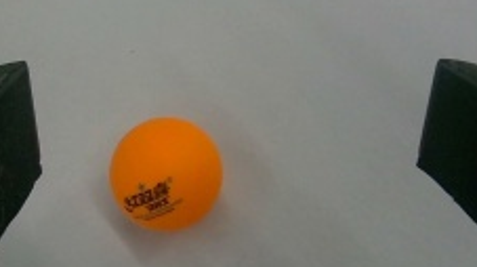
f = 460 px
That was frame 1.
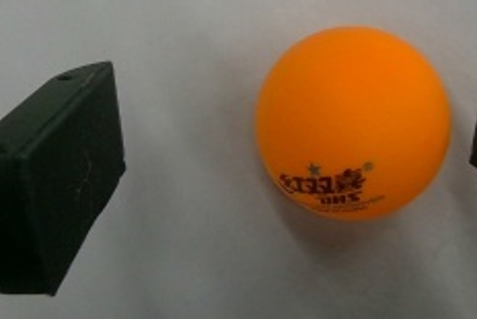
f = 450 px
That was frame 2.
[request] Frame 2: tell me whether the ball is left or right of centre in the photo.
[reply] right
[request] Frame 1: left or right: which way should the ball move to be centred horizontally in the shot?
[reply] right
